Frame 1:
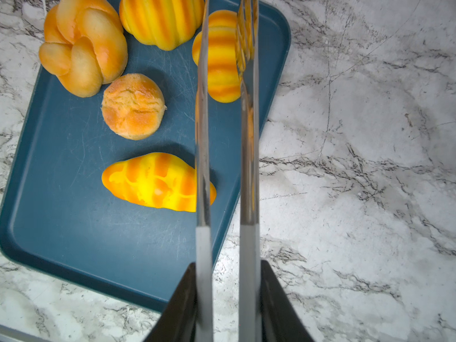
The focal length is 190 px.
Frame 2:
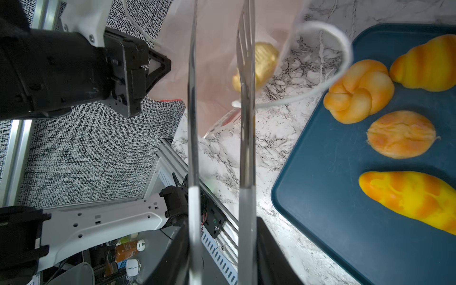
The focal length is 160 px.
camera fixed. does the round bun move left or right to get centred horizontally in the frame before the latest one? right
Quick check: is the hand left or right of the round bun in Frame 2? left
